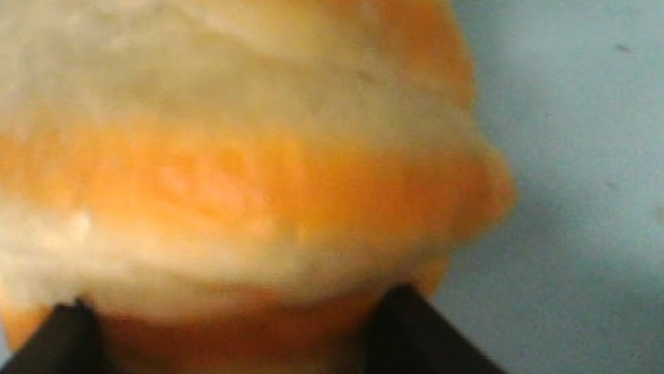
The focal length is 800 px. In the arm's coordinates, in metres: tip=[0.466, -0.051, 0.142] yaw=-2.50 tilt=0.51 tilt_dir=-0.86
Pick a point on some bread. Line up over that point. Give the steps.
Bread: pixel (215, 137)
Where the gripper would land: (243, 355)
Error right in the picture ≈ -0.002 m
Error up in the picture ≈ 0.028 m
Picture right, in the arm's axes = (cos(yaw), sin(yaw)) = (cos(-2.50), sin(-2.50)) = (-0.801, -0.598)
Picture up, in the arm's axes = (-sin(yaw), cos(yaw)) = (0.598, -0.801)
Move = error right × picture right + error up × picture up = -0.002 × (-0.801, -0.598) + 0.028 × (0.598, -0.801) = (0.018, -0.021) m
Target = tip + move = (0.466, -0.051) + (0.018, -0.021) = (0.484, -0.072) m
Length of the move = √(0.018² + (-0.021)²) = 0.028 m
Lined up already (within 0.02 m)? 0.028 ≥ 0.02, so no
